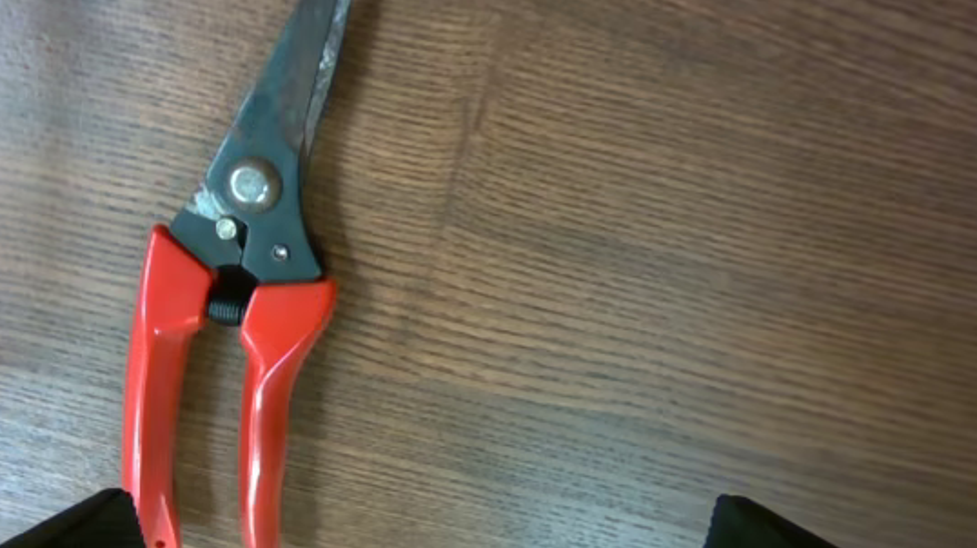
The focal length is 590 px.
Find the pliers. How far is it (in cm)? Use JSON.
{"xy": [231, 273], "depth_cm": 15.8}
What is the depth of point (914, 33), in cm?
15.6
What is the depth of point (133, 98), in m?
0.16
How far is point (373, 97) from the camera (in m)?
0.16
